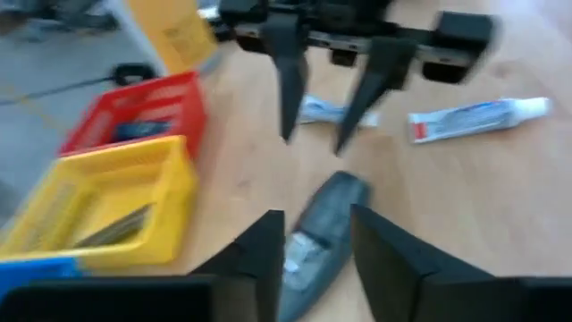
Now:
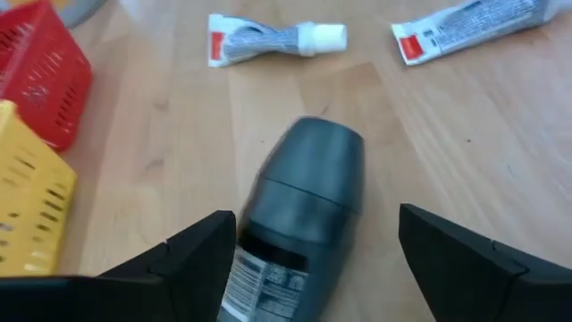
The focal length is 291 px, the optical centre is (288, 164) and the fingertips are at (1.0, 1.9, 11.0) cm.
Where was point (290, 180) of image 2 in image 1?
[326, 203]
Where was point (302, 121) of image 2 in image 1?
[336, 174]
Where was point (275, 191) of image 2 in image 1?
[318, 207]
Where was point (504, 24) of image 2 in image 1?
[481, 126]
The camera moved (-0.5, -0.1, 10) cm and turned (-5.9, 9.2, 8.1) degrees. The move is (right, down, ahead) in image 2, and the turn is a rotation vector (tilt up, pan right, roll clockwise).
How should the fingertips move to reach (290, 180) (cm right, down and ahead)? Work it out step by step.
In image 1: (326, 203)
Lens distortion: small, but the shift is too small to rely on once the turn is undone
Estimated depth ≈ 10.8 cm
Right of the camera = (x - centre x) * depth / focal length = (290 - 288) * 10.8 / 291 = 0.1 cm
Down from the camera = (y - centre y) * depth / focal length = (180 - 164) * 10.8 / 291 = 0.6 cm
Offset = (right, down, depth) - fingertips = (0.1, 0.6, 10.8) - (1.0, 1.9, 11.0) = (-0.9, -1.3, -0.2) cm
Between the fingers? maybe
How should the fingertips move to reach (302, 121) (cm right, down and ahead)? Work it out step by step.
In image 1: (336, 174)
Lens distortion: small, but the shift is too small to rely on once the turn is undone
Estimated depth ≈ 12.4 cm
Right of the camera = (x - centre x) * depth / focal length = (302 - 288) * 12.4 / 291 = 0.6 cm
Down from the camera = (y - centre y) * depth / focal length = (121 - 164) * 12.4 / 291 = -1.8 cm
Offset = (right, down, depth) - fingertips = (0.6, -1.8, 12.4) - (1.0, 1.9, 11.0) = (-0.4, -3.7, 1.4) cm
Between the fingers? no
